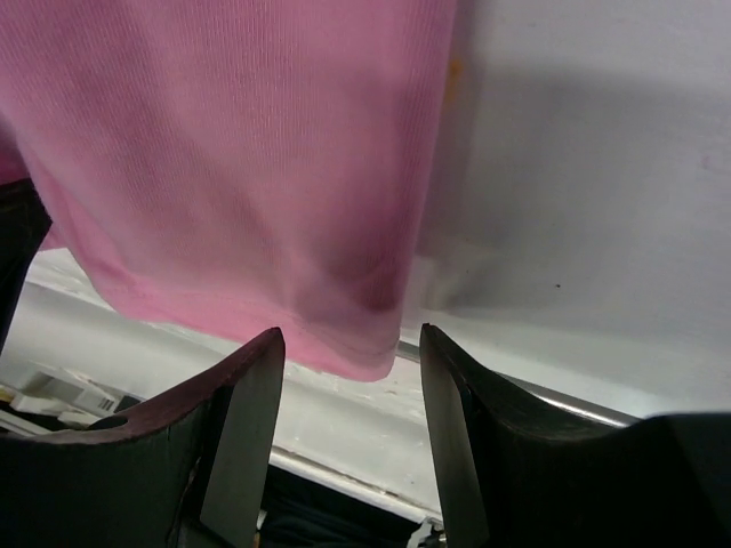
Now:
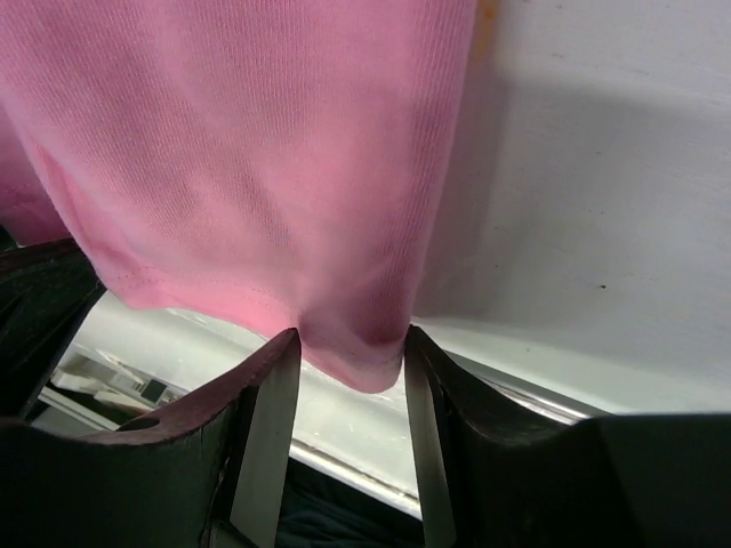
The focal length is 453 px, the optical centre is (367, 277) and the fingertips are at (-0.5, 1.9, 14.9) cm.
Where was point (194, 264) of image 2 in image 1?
[184, 279]
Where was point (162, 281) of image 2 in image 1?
[153, 296]
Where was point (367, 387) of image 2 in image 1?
[363, 378]
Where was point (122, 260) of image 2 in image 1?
[117, 276]
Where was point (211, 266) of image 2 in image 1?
[200, 281]
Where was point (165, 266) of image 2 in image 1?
[156, 282]
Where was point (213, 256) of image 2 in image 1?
[201, 270]
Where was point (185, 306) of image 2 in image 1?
[173, 320]
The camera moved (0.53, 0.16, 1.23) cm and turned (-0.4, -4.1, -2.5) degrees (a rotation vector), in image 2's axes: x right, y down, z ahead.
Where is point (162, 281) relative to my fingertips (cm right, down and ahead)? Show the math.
Match in image 1: (153, 296)
Lens distortion: small
Without the rotation = (153, 296) rotated by (0.4, 4.1, 2.5) degrees = (191, 284)
Shift in x = 191 - 162 = 29 px
Pixels from centre = 191 - 367 = -176 px
Depth = (focal length · move right - pixels from centre · move ahead) / shift = (453 · 0.53 - (-176) · 1.23) / 29 = (240.09 - (-216.48)) / 29 = 456.57 / 29 = 15.7 cm
Right of the camera = (x - centre x) · depth / focal length = (162 - 367) · 15.7 / 453 = -7.1 cm
Down from the camera = (y - centre y) · depth / focal length = (281 - 277) · 15.7 / 453 = 0.1 cm
Offset = (right, down, depth) - fingertips = (-7.1, 0.1, 15.7) - (-0.5, 1.9, 14.9) = (-6.6, -1.8, 0.8) cm
Between the fingers? no
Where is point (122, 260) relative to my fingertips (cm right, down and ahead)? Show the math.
Match in image 1: (117, 276)
Lens distortion: small
Without the rotation = (117, 276) rotated by (0.4, 4.1, 2.5) degrees = (158, 263)
Shift in x = 158 - 122 = 36 px
Pixels from centre = 158 - 367 = -209 px
Depth = (focal length · move right - pixels from centre · move ahead) / shift = (453 · 0.53 - (-209) · 1.23) / 36 = (240.09 - (-257.07)) / 36 = 497.16 / 36 = 13.8 cm
Right of the camera = (x - centre x) · depth / focal length = (122 - 367) · 13.8 / 453 = -7.5 cm
Down from the camera = (y - centre y) · depth / focal length = (260 - 277) · 13.8 / 453 = -0.5 cm
Offset = (right, down, depth) - fingertips = (-7.5, -0.5, 13.8) - (-0.5, 1.9, 14.9) = (-7.0, -2.4, -1.1) cm
Between the fingers? no
